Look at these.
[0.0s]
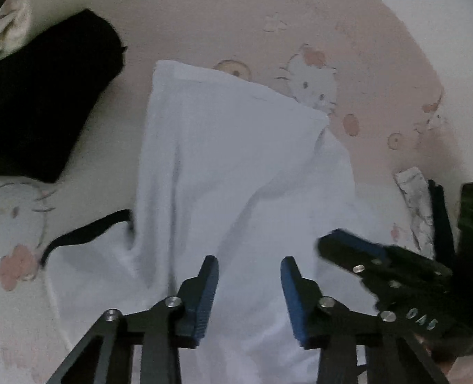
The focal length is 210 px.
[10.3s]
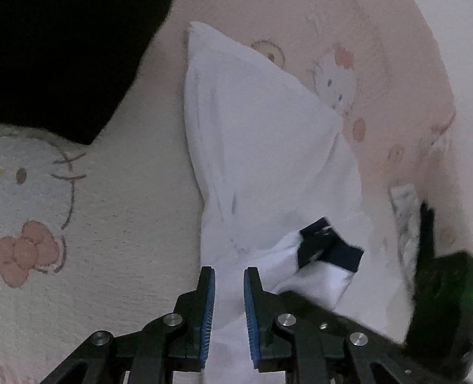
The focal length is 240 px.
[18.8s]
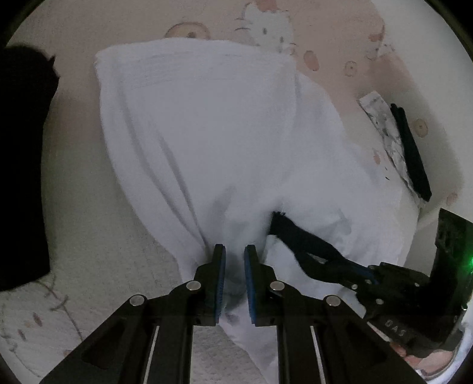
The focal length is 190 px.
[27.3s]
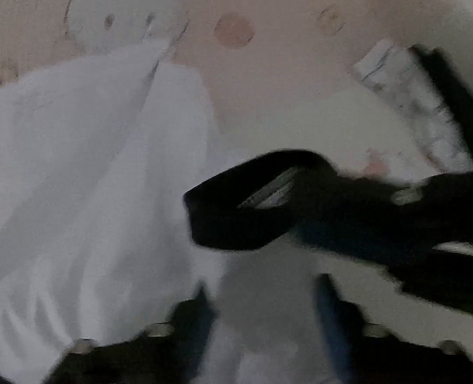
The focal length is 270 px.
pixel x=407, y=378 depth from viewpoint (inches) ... 2.0
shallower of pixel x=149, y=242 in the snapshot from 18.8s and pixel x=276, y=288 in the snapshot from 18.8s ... pixel x=276, y=288 in the snapshot from 18.8s
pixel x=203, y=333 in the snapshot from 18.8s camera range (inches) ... 5.1
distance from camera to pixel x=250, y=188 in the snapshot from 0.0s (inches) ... 8.8
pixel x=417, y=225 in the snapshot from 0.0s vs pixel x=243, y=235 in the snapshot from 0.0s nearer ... pixel x=243, y=235 in the snapshot from 0.0s
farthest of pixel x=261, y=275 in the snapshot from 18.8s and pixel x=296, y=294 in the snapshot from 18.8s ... pixel x=261, y=275 in the snapshot from 18.8s
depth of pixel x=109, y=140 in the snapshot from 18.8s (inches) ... 6.3
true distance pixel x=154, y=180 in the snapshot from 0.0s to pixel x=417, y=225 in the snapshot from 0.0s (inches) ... 21.6
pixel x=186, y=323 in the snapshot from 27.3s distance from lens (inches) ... 3.5
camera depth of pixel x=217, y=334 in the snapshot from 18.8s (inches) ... 5.3
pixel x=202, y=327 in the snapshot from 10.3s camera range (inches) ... 2.9
